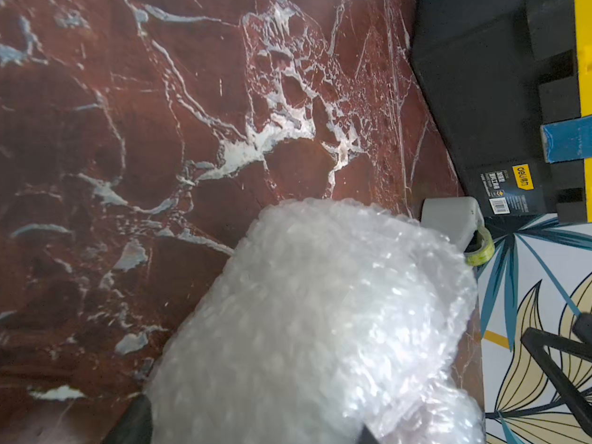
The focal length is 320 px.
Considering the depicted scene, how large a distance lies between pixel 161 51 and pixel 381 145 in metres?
0.235

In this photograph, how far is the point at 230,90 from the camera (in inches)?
6.61

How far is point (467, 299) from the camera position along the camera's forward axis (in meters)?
0.111

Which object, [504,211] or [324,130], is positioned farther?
[504,211]

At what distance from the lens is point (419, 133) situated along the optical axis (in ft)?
1.368

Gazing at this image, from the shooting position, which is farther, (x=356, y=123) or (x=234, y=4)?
(x=356, y=123)

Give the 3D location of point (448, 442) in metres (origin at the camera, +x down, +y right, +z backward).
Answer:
(0.068, 0.048, -0.115)

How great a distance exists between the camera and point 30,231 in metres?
0.088

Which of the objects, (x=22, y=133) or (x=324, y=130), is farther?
(x=324, y=130)

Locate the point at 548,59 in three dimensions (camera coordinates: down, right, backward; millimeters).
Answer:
(-148, 238, -363)

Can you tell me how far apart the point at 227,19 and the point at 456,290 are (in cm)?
16.3

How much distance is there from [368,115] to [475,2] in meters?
0.187

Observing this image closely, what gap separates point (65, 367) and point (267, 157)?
5.46 inches

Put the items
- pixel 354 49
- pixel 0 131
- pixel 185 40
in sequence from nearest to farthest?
pixel 0 131, pixel 185 40, pixel 354 49

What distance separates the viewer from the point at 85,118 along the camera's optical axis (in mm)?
105

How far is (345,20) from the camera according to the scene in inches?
11.15

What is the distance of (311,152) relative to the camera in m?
0.227

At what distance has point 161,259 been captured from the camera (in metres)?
0.127

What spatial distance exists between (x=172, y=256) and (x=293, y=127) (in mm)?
119

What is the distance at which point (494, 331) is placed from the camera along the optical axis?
63.4 centimetres

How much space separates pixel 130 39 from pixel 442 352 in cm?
15.6

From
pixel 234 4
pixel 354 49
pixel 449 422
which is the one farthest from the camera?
pixel 354 49

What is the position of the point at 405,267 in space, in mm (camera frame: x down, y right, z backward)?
(13, 31, -101)
